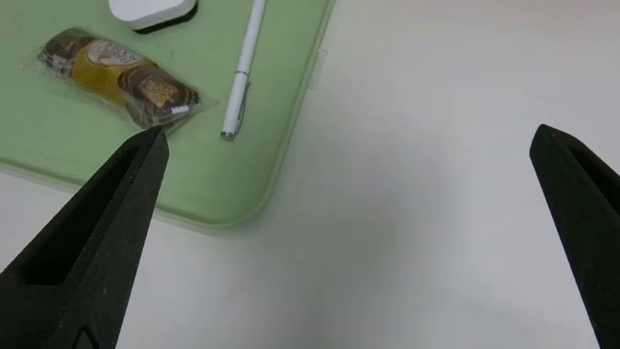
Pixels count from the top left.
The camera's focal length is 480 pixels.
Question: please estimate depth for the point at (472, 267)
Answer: 271 millimetres

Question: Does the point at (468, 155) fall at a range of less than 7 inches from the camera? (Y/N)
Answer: N

